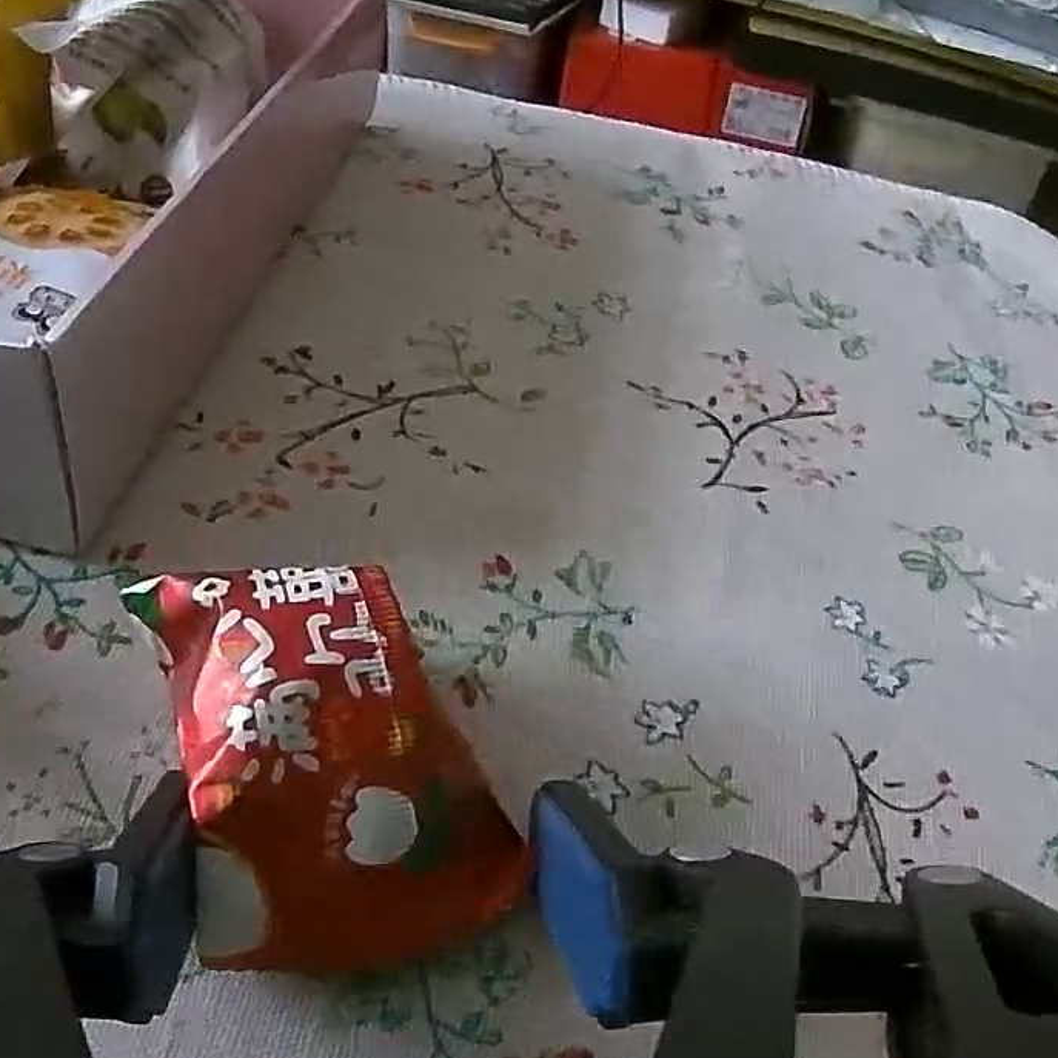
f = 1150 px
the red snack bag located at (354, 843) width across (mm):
32
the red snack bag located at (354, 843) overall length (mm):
50
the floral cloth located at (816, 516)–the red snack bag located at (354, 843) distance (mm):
141
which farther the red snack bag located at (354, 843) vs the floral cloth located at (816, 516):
floral cloth
